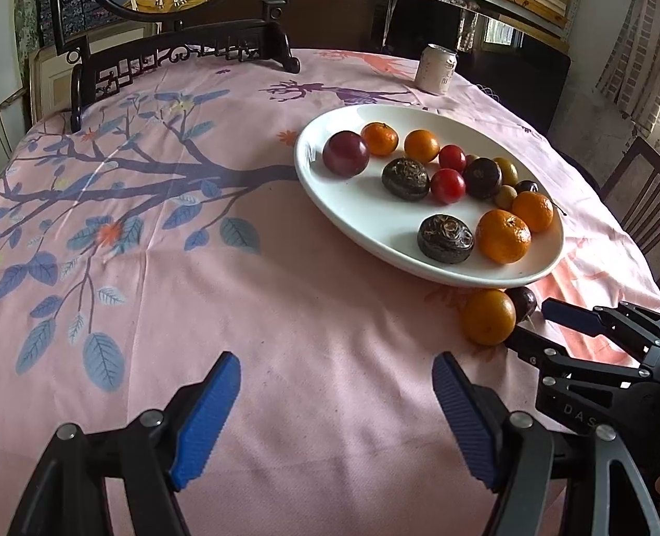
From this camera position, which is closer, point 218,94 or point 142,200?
point 142,200

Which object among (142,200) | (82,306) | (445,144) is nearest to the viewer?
(82,306)

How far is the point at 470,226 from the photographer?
0.849 feet

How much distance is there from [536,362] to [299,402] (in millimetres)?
142

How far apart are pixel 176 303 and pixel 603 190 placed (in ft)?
3.420

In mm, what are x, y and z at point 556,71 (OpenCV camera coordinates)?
(1086, -954, 1027)

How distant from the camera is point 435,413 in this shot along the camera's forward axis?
0.527ft

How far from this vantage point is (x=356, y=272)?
0.217m

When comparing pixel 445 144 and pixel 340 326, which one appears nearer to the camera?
pixel 340 326

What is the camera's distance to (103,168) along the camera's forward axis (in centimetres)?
26.5

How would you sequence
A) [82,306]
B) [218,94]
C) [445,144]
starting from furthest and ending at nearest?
[218,94] → [445,144] → [82,306]

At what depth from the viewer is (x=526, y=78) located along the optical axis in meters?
1.083

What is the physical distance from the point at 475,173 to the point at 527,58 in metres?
1.367

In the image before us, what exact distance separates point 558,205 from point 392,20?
1067 mm

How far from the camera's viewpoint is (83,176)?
10.10 inches

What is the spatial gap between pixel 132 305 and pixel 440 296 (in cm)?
20.7

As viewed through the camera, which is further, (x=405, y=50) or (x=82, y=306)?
(x=405, y=50)

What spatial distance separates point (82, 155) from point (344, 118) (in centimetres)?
31.3

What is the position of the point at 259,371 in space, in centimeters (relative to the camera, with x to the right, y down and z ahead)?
(-3.9, 5.7, 16.5)

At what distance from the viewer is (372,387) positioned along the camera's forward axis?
6.63 inches

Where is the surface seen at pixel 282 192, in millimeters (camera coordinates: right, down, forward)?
(-40, -63, 259)

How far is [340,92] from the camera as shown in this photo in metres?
0.421

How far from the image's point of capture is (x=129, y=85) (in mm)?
399
